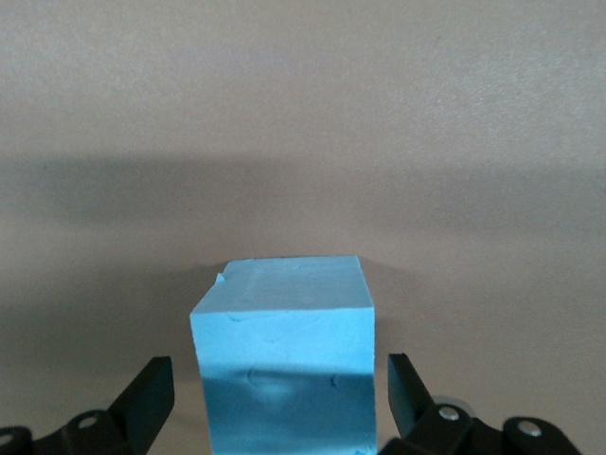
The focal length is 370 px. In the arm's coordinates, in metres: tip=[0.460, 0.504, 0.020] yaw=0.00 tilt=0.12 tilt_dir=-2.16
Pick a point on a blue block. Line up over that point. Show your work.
Blue block: at (282, 327)
Going straight down, the gripper lands at: (281, 362)
Offset right in the picture ≈ 0.007 m
Offset up in the picture ≈ 0.038 m
Picture right, in the arm's axes = (cos(yaw), sin(yaw)) = (cos(0.00), sin(0.00)) = (1.000, 0.000)
Picture up, in the arm's axes = (-sin(yaw), cos(yaw)) = (0.000, 1.000)
Move = offset right × picture right + offset up × picture up = 0.007 × (1.000, 0.000) + 0.038 × (0.000, 1.000) = (0.007, 0.038) m
Goal = tip + move = (0.460, 0.504) + (0.007, 0.038) = (0.467, 0.542) m
Length of the move = √(0.007² + 0.038²) = 0.039 m
Lined up to begin with (within 0.02 m)? 0.039 ≥ 0.02, so no
